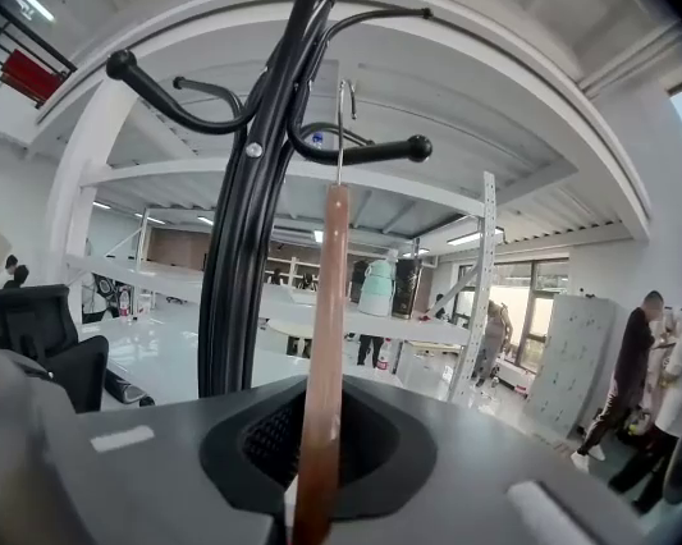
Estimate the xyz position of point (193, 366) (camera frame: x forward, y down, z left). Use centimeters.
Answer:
(73.6, 45.4, 71.2)

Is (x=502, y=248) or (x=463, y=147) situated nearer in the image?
(x=463, y=147)

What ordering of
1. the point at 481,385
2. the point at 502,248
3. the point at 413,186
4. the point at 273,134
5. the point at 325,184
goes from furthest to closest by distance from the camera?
the point at 502,248
the point at 481,385
the point at 325,184
the point at 413,186
the point at 273,134

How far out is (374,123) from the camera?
4.566 ft

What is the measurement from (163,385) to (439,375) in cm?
405.9

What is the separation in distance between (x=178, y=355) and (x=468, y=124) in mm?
2480

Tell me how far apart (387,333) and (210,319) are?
0.467 meters

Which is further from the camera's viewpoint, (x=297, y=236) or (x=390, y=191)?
(x=297, y=236)

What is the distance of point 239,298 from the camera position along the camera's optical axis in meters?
0.133

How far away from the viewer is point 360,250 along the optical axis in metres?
4.352

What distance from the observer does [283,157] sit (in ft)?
0.482

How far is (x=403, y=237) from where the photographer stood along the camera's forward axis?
1.112m

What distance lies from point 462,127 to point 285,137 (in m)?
1.801

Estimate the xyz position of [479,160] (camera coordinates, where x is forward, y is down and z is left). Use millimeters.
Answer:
(1514, -1081, -1330)

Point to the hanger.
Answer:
(323, 343)

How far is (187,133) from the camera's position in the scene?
4.999 ft

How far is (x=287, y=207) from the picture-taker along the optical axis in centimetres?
93.1

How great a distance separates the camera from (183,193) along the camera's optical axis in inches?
30.60
